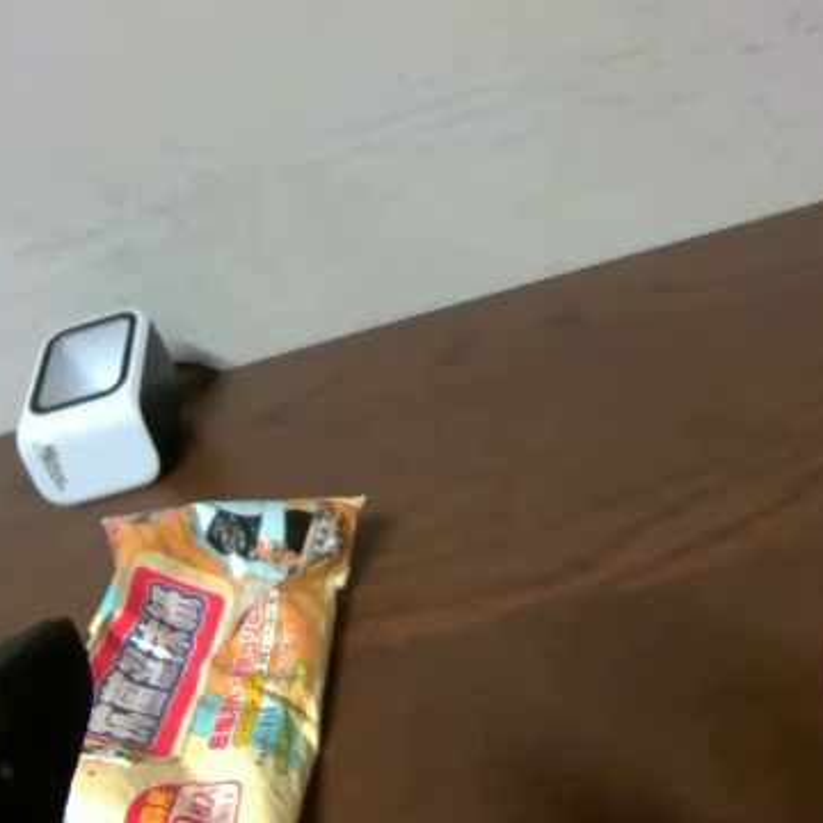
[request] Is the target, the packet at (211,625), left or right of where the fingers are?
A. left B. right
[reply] A
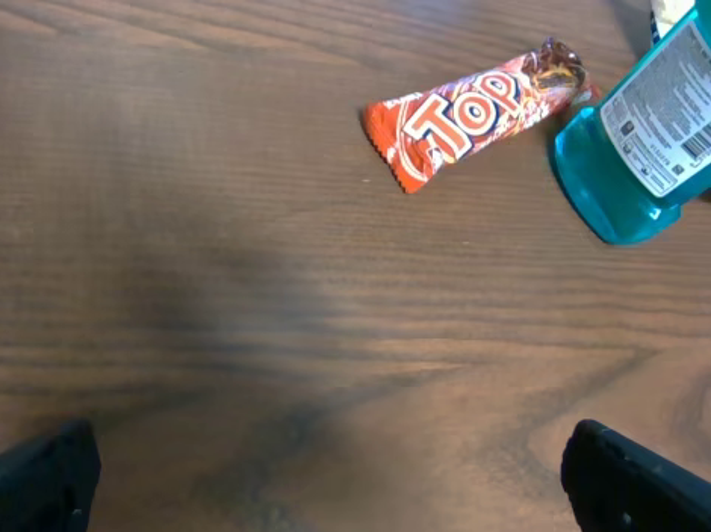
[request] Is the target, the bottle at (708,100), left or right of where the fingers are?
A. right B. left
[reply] A
